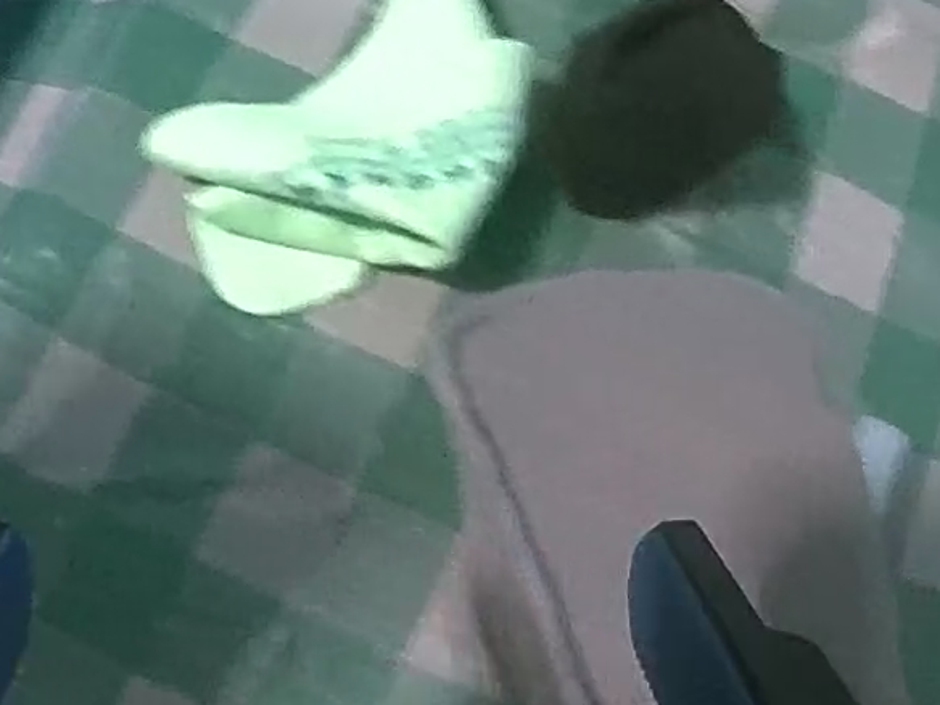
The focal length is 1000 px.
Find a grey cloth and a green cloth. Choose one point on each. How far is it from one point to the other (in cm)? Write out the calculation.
Grey cloth: at (610, 406), depth ≈ 23.1 cm
Green cloth: at (387, 160), depth ≈ 24.8 cm
Gap across the image ≈ 8.0 cm
Depth gap = 24.8 - 23.1 = 1.7 cm
Total distance = sqrt(gap across the image^2 + depth gap^2) = sqrt(8.0^2 + 1.7^2) = 8.2 cm
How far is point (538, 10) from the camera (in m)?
0.29
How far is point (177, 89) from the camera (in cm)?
28.6
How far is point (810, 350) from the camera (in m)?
0.24
